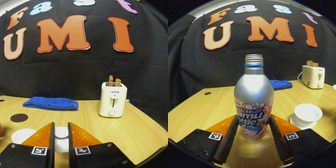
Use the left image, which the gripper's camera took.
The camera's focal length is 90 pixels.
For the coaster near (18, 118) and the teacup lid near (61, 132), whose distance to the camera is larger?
the coaster
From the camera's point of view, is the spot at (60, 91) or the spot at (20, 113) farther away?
the spot at (60, 91)
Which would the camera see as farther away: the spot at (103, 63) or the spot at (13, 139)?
the spot at (103, 63)
